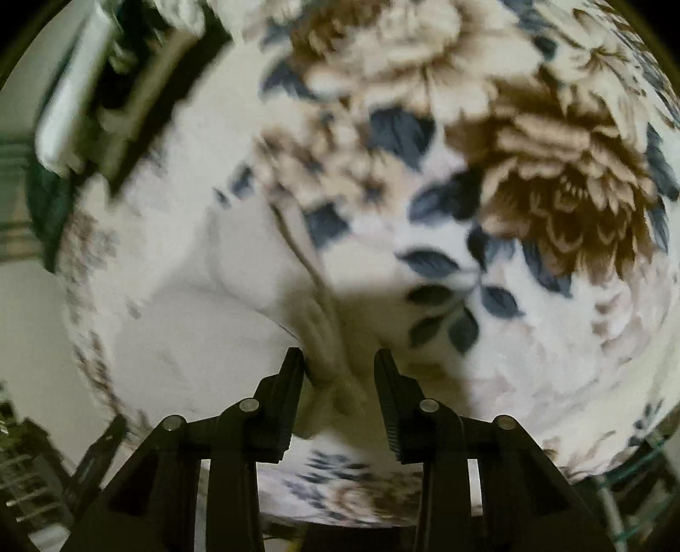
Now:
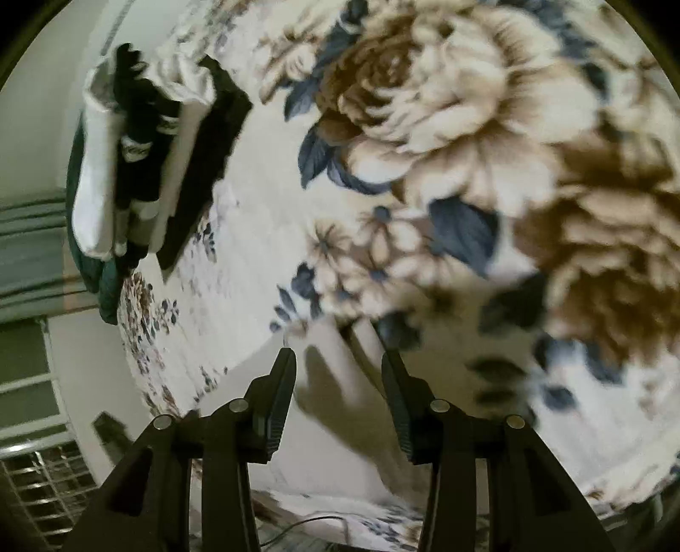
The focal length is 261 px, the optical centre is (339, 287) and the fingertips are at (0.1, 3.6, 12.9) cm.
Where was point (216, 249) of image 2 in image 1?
[164, 165]
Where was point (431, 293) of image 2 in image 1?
[363, 183]
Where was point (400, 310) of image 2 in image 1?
[331, 199]
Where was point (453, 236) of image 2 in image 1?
[389, 133]
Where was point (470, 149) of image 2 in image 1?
[416, 74]
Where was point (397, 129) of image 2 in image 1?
[354, 55]
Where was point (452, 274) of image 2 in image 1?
[385, 165]
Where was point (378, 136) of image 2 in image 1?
[336, 59]
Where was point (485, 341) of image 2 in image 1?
[416, 230]
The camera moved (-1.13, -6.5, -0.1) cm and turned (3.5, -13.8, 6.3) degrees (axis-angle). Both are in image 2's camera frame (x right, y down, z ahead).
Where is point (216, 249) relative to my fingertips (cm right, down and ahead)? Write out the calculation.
Same point in image 1: (164, 165)
Lens distortion: too large to triangulate
Depth ≈ 29.6 cm
Right of the camera ≈ -15.2 cm
Down from the camera ≈ -4.7 cm
Offset = (right, down, depth) − fingertips = (-15.2, -4.7, 29.6) − (0.1, 3.6, 12.9) = (-15.3, -8.3, 16.7) cm
Between the fingers? no
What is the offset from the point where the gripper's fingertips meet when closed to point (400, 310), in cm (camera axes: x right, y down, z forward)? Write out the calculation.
Same point in image 1: (331, 199)
Lens distortion: small
With the camera's turn undone = (331, 199) rotated by (-3.5, 13.8, -6.3) degrees = (385, 213)
Parallax in y = 213 − 310 = -97 px
Pixels from centre = 213 − 287 = -74 px
Depth = (focal length × move down − pixels from centre × move ahead) / parallax = (261 × (-6.5) − (-74) × (-0.1)) / (-97) = (-1696.5 − 7.4) / (-97) = -1703.9 / (-97) = 17.6 cm
Right of the camera = (x − centre x) × depth / focal length = (400 − 339) × 17.6 / 261 = 4.1 cm
Down from the camera = (y − centre y) × depth / focal length = (310 − 287) × 17.6 / 261 = 1.6 cm
Offset = (right, down, depth) − fingertips = (4.1, 1.6, 17.6) − (0.1, 3.6, 12.9) = (4.0, -2.0, 4.7) cm
Between the fingers? no
